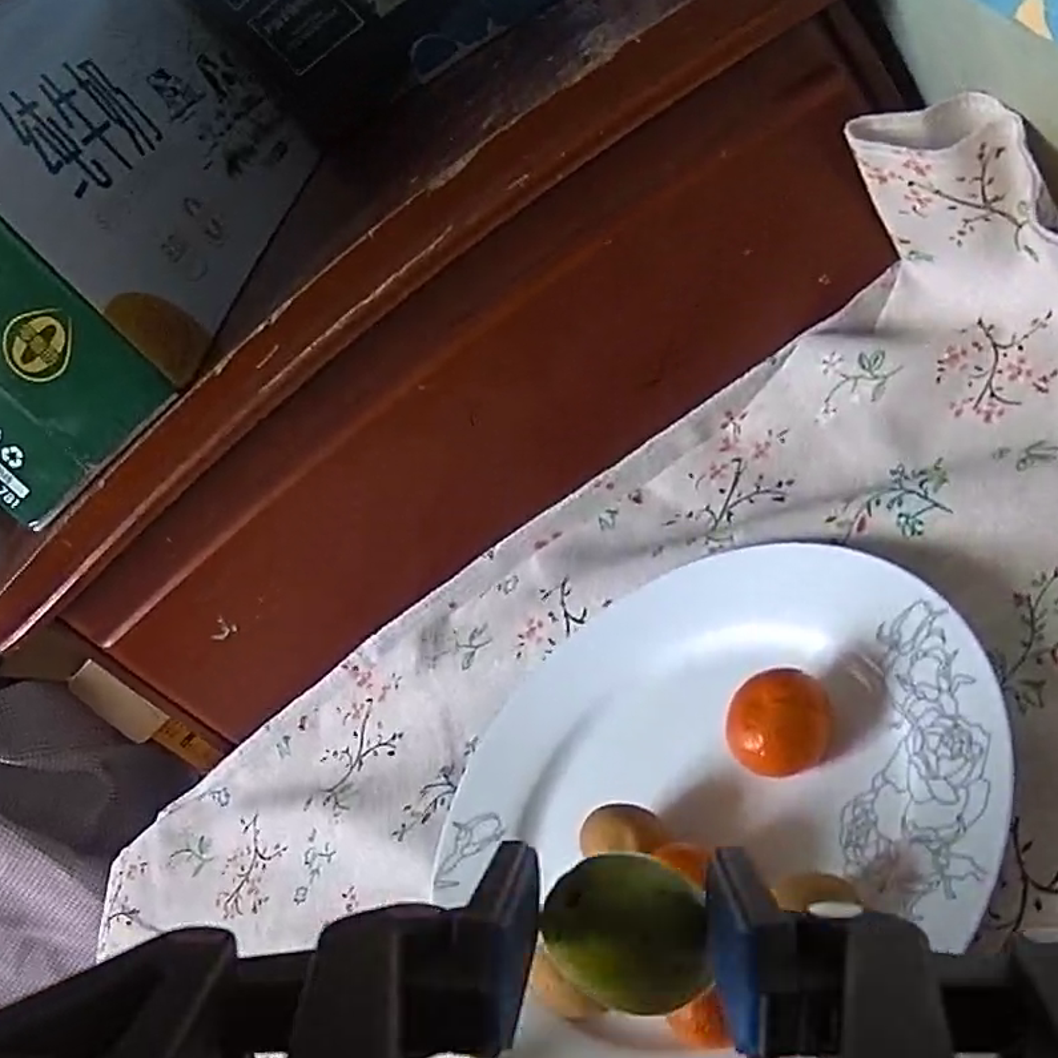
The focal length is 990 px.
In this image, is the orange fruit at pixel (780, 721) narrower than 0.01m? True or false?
false
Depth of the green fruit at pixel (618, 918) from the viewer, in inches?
approx. 5.5in
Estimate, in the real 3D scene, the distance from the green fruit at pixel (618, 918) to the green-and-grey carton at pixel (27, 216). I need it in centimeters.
approx. 34.3cm
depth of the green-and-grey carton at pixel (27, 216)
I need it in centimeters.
approx. 30.4cm
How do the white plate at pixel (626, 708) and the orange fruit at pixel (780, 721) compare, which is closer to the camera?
the orange fruit
